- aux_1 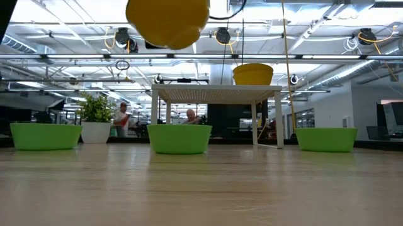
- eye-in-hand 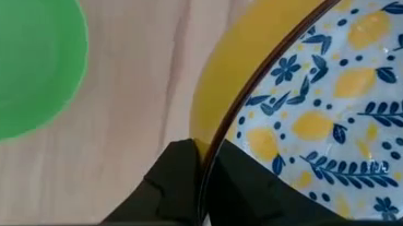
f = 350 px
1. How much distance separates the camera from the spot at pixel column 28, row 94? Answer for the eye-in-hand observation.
0.231 metres
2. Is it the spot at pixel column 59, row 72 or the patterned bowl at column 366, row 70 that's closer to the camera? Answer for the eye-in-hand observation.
the patterned bowl at column 366, row 70
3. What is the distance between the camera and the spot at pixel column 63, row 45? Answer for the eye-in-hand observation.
0.234 metres
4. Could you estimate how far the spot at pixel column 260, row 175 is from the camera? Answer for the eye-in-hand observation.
0.080 metres
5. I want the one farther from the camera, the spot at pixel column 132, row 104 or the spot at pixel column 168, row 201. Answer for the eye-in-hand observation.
the spot at pixel column 132, row 104
